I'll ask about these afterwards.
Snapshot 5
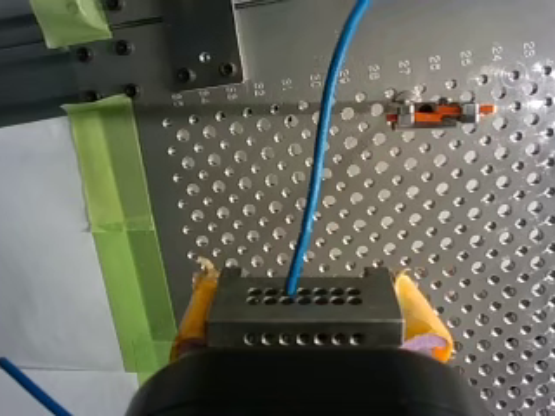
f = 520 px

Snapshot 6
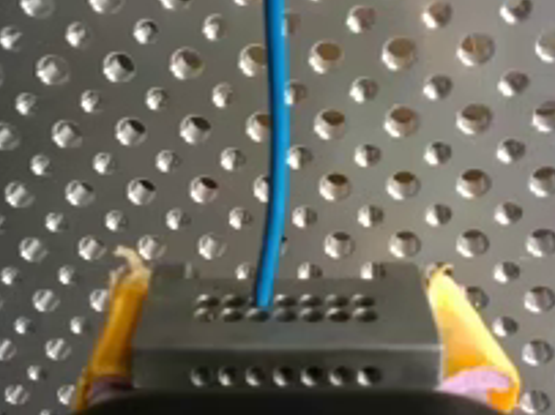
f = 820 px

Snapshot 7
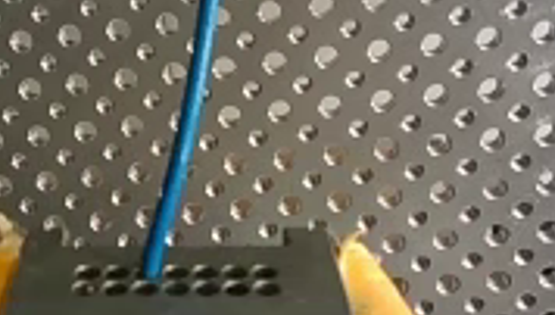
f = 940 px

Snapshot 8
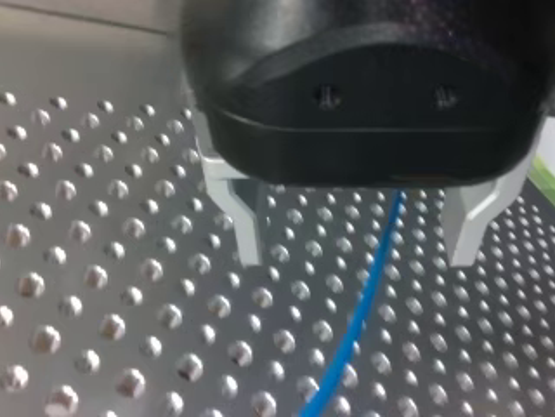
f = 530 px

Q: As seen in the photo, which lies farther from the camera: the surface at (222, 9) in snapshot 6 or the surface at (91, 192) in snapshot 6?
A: surface at (91, 192) in snapshot 6
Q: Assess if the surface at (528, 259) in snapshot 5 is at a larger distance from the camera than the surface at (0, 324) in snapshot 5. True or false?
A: False.
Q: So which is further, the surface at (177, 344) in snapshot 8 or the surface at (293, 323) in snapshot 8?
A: surface at (293, 323) in snapshot 8
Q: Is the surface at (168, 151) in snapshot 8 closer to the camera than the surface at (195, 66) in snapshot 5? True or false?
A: True.
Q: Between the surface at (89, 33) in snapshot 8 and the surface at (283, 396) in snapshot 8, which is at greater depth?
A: surface at (89, 33) in snapshot 8
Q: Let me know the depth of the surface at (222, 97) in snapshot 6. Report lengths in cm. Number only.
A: 23.9
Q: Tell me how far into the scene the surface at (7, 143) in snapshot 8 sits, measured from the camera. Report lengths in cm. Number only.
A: 21.1
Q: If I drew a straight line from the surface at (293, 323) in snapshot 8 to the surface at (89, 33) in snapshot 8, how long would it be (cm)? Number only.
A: 18.5
